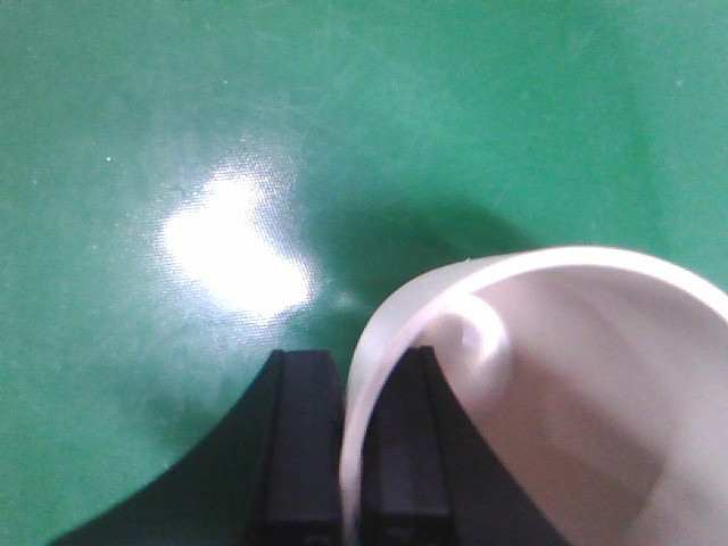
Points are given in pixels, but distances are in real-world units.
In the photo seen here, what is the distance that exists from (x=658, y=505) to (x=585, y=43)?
15.0 cm

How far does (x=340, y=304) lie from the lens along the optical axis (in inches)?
7.79

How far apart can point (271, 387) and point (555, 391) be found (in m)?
0.100

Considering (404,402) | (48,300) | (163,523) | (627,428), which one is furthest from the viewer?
(48,300)

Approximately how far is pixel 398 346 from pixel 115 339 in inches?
5.56

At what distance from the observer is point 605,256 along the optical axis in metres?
0.094

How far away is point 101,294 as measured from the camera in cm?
19.6

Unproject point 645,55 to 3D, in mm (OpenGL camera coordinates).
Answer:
(103, 68, -200)

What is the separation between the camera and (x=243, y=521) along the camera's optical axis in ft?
0.208

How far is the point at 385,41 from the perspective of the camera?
19.9 cm

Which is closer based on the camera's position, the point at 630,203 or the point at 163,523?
the point at 163,523

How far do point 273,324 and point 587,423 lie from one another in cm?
10.3

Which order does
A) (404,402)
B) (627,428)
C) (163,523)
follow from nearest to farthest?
1. (163,523)
2. (404,402)
3. (627,428)

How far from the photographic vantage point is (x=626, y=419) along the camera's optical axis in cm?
13.8

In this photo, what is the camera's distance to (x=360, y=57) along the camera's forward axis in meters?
0.198

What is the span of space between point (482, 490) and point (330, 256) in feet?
0.433

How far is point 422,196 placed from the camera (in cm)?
19.9

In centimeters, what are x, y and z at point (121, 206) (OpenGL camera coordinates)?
(-8.1, 1.4, -19.6)

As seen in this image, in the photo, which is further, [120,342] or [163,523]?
[120,342]

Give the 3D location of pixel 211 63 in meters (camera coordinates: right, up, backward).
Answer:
(-0.050, 0.065, -0.198)

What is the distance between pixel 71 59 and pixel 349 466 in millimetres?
179

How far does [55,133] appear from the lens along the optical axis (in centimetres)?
19.6

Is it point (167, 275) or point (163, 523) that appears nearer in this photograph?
point (163, 523)
